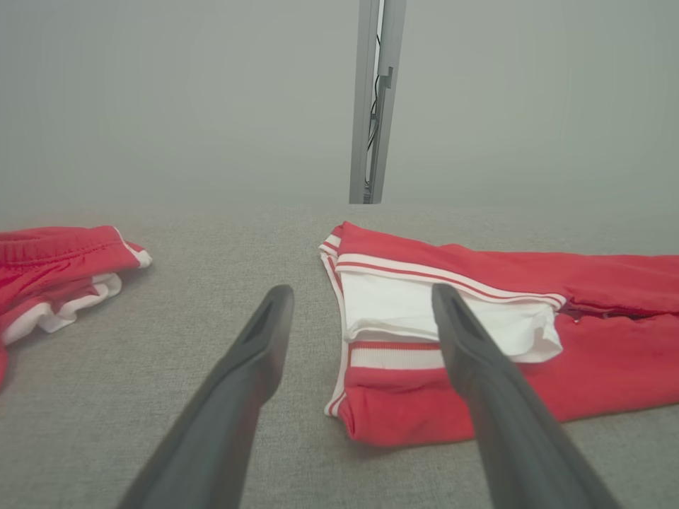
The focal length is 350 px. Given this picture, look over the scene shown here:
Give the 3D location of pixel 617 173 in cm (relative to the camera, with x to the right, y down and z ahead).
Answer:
(62.5, -18.4, 72.6)

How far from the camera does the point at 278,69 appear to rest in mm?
603

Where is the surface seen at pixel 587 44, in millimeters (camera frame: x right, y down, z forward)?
(452, -385, 597)

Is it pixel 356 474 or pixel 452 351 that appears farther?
pixel 356 474

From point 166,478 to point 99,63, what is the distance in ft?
2.371

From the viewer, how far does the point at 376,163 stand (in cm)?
70.8

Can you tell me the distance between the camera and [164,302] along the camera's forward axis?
252 mm

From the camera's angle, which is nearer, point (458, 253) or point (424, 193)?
point (458, 253)

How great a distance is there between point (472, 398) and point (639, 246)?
413 mm

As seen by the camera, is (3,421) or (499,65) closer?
(3,421)

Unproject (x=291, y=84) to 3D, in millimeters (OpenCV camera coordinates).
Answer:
(-80, -292, 615)

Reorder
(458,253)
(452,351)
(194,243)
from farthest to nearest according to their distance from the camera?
1. (194,243)
2. (458,253)
3. (452,351)

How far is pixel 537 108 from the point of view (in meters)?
0.654

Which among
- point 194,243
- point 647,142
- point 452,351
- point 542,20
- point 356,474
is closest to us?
point 452,351

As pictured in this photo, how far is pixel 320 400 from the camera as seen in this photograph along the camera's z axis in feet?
0.613

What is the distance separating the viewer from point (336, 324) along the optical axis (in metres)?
0.235

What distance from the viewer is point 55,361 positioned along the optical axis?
208 millimetres

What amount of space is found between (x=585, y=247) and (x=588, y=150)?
0.494m

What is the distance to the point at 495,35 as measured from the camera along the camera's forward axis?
0.592 meters

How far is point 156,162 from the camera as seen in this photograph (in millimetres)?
669

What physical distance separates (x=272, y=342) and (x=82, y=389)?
0.175 meters

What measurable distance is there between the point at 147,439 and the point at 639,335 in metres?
0.296

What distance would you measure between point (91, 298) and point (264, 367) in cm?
22.1
